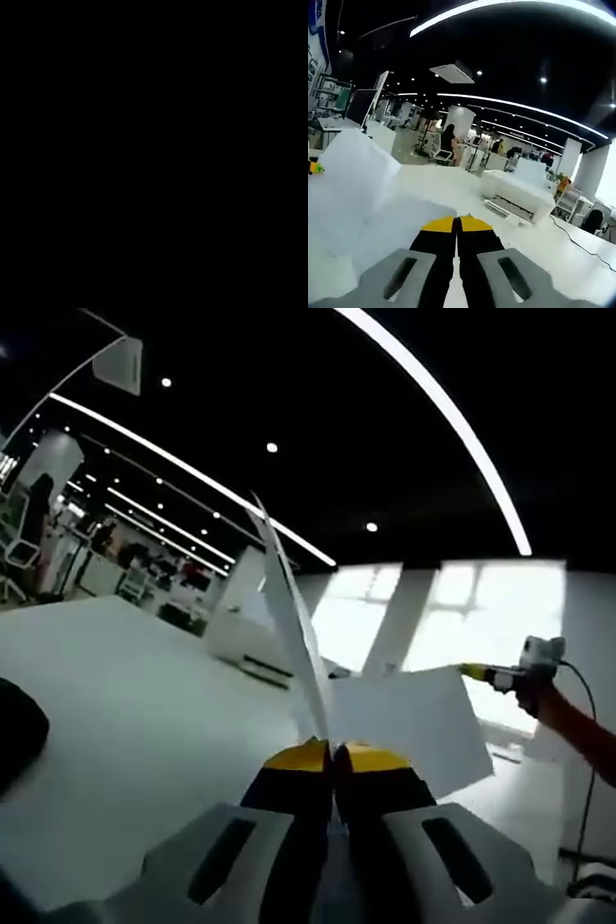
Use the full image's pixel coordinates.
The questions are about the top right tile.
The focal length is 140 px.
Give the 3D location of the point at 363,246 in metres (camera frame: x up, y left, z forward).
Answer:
(-0.200, 0.209, 0.179)

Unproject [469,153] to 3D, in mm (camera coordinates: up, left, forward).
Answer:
(28, -213, 3906)

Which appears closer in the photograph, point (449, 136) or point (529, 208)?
point (529, 208)

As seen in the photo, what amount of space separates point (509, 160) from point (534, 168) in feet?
15.73

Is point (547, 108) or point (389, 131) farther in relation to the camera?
point (547, 108)

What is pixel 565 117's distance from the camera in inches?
117.43

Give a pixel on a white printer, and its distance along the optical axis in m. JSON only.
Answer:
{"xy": [516, 192], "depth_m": 0.633}

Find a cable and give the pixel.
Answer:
(577, 244)

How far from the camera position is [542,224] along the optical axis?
0.58 m

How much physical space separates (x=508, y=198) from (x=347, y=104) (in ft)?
5.83

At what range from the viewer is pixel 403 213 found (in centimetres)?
36.3

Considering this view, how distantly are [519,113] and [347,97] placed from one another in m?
5.26

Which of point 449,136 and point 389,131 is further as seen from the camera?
point 449,136

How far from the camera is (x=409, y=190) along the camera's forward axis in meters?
0.52

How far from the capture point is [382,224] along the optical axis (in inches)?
10.90

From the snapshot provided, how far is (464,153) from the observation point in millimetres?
3735

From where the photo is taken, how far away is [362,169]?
289 mm

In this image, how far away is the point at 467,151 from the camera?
12.518 feet

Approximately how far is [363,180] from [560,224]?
101.9cm

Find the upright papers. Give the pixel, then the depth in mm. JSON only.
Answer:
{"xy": [346, 180], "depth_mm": 259}
